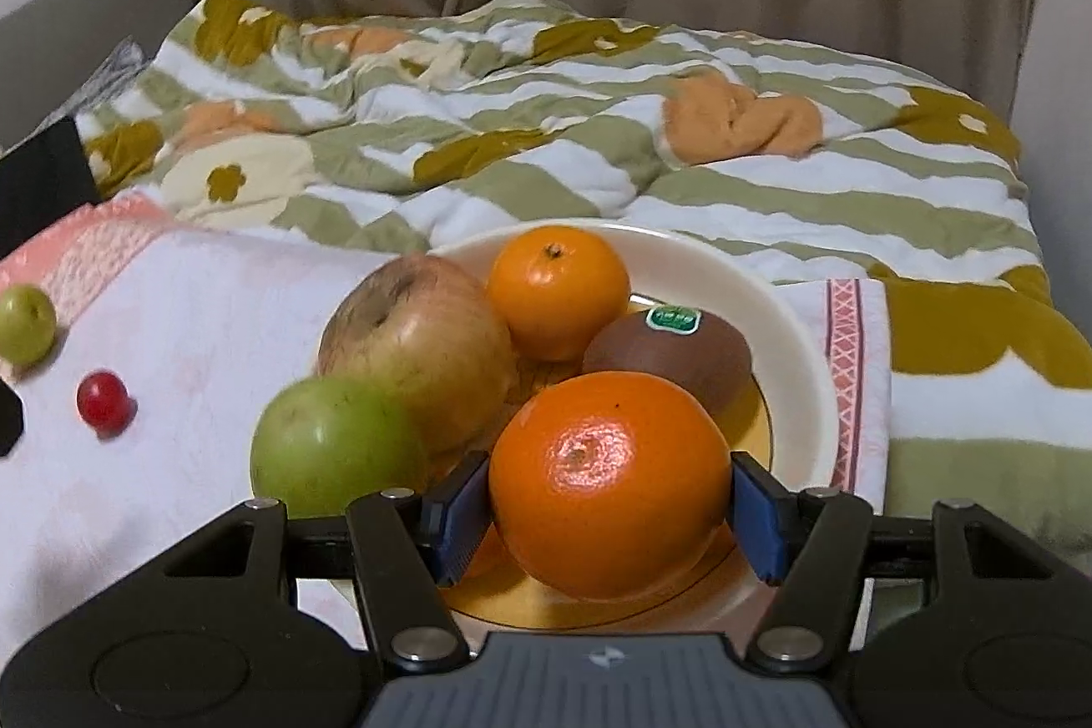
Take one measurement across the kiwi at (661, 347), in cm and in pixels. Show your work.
Actual span: about 5.7 cm
Opposite edges: (602, 329), (752, 376)
Span in pixels = sqrt((752 - 602)^2 + (376 - 329)^2) = 157 px
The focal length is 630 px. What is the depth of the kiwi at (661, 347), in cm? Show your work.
Depth = focal length * actual span / span in pixels = 630 * 5.7 / 157 = 22.9 cm
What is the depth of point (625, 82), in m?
0.909
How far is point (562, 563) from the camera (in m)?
0.114
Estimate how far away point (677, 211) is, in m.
0.693
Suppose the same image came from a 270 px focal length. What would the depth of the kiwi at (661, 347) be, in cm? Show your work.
Depth = focal length * actual span / span in pixels = 270 * 5.7 / 157 = 9.8 cm
